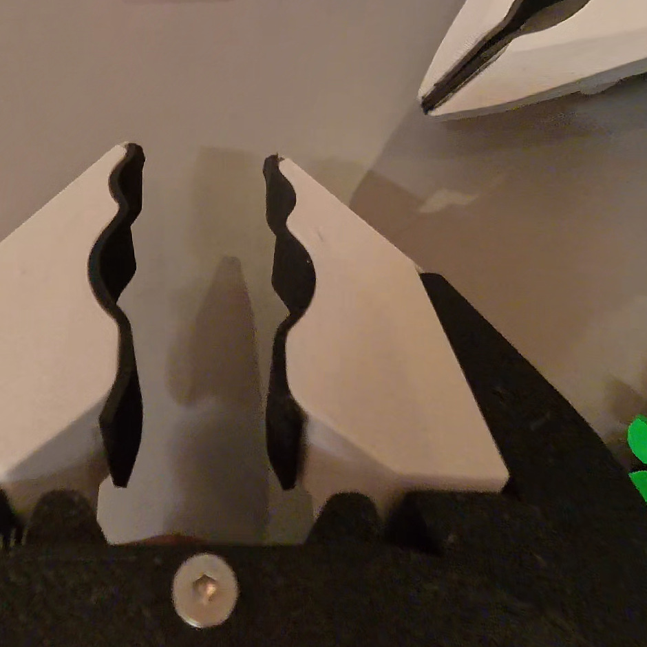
1. distance from camera to the spot at [331, 303]?
a: 9 cm
b: 3 cm
c: 5 cm
a
2. Answer this for the image: the spot at [8, 394] closer to the camera than the spot at [558, 259]?
a: No
b: Yes
b
3. farther from camera: the spot at [285, 191] than the spot at [590, 275]?
a: No
b: Yes
a
4. How far away from the viewer does the spot at [294, 356] sit?
a: 13 cm
b: 5 cm
c: 3 cm
d: 8 cm
d
5. The spot at [331, 303] and the spot at [285, 191]: distance?
a: 2 cm
b: 1 cm
c: 4 cm
d: 7 cm
c
6. What's the depth to the spot at [322, 553]?
a: 6 cm
b: 3 cm
a
7. Find the real distance, not the image one, between the spot at [322, 553] and the spot at [294, 356].
a: 4 cm
b: 3 cm
b
